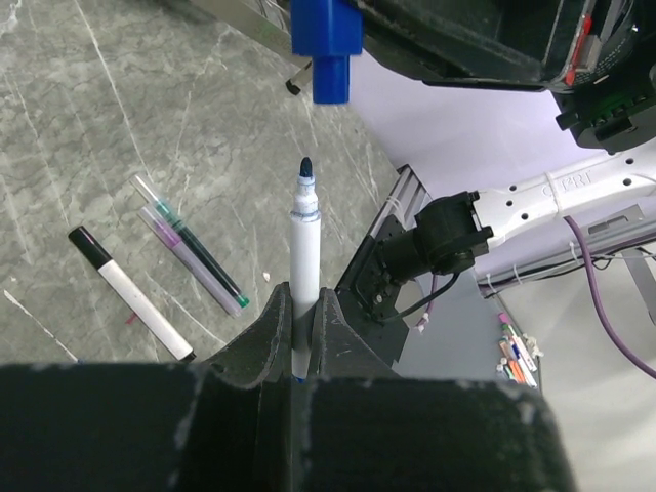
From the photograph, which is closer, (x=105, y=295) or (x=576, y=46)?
(x=576, y=46)

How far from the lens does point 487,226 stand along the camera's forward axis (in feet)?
1.474

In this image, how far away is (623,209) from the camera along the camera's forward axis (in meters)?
0.681

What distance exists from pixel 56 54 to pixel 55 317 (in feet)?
0.705

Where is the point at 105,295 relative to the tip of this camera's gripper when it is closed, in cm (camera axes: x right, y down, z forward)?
(-14.7, 1.5, 12.6)

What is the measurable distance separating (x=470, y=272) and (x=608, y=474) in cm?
79.6

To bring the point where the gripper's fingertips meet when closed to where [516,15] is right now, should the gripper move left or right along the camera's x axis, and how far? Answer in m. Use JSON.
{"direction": "right", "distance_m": 0.064}

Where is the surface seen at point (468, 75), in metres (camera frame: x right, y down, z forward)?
(0.046, -0.056, 0.128)

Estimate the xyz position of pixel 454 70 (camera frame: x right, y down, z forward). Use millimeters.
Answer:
(41, -57, 128)

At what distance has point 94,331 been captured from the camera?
0.859ft

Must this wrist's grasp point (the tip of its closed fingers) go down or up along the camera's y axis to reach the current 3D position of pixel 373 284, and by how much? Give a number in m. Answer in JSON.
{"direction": "down", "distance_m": 0.028}

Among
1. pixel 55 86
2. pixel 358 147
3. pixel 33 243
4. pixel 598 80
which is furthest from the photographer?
pixel 358 147

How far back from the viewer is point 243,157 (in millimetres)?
438

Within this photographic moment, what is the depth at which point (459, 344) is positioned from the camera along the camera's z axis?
2.140 feet

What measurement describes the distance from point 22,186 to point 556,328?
1044 mm

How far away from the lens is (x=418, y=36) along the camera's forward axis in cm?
10.0

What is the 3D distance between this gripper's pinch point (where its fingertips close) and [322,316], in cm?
3.9

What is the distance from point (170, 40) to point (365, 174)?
0.332 meters

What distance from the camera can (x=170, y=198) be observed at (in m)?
0.347

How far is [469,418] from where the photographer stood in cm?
3.1

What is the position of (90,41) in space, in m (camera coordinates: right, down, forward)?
(-0.206, -0.181, 0.347)

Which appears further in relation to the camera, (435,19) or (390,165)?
(390,165)

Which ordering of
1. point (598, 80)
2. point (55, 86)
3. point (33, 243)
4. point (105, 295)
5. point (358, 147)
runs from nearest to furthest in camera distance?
point (598, 80) → point (33, 243) → point (105, 295) → point (55, 86) → point (358, 147)

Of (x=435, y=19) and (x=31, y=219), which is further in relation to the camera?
(x=31, y=219)

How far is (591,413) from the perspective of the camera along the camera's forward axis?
3.352 ft

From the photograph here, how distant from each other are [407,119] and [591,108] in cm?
53.7

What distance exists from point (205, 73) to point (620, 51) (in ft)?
1.273
